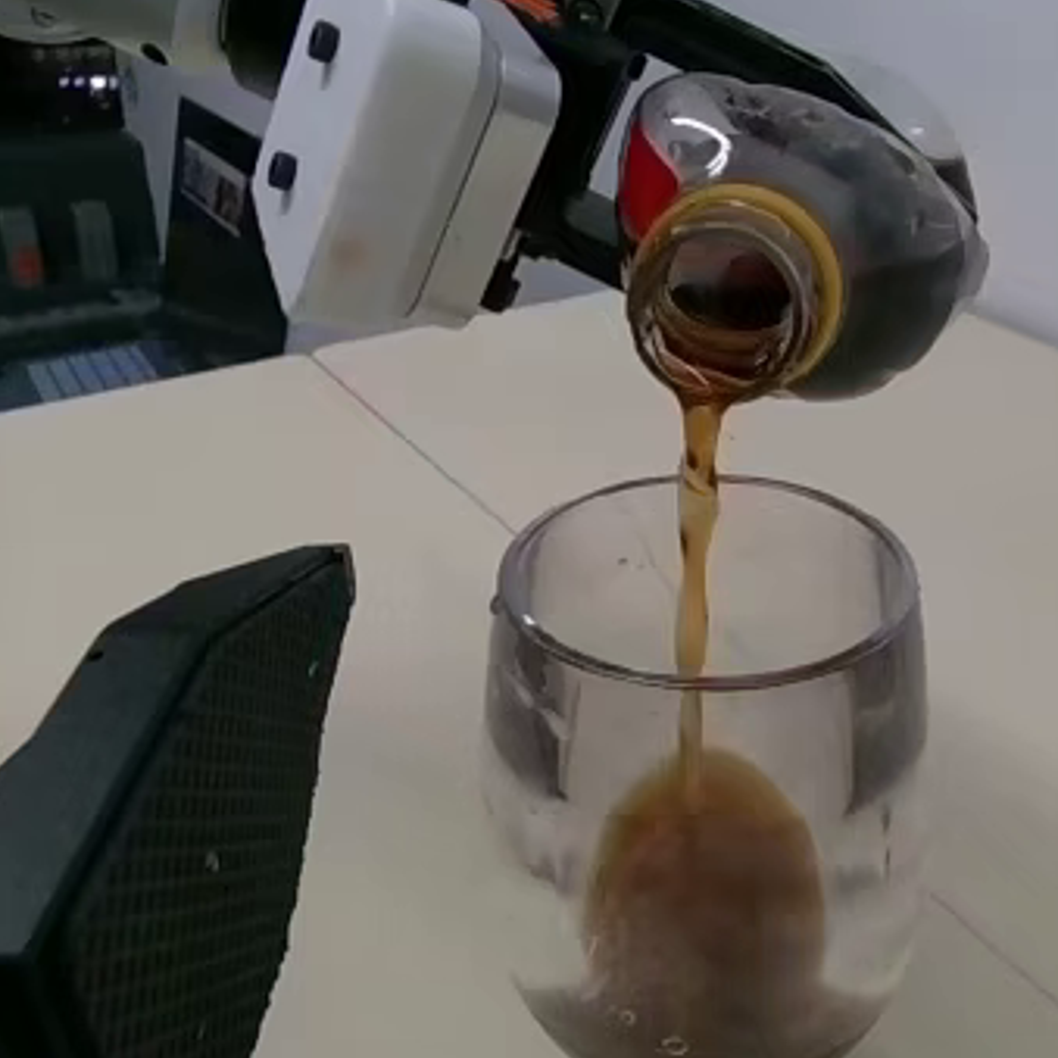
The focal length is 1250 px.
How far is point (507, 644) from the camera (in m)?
0.192
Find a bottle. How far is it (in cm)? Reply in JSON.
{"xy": [803, 254], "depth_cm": 15.5}
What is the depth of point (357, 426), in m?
0.651
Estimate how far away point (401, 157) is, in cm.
17.3
